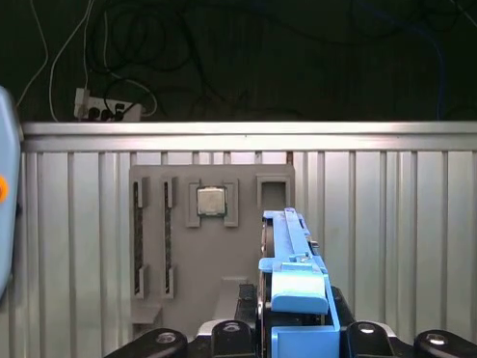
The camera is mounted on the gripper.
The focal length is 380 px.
Give me the depth of the small square silver processor chip at pixel x=211, y=197. 465 mm
Is the small square silver processor chip at pixel x=211, y=197 small enough across to fit a 60 mm opening? Yes
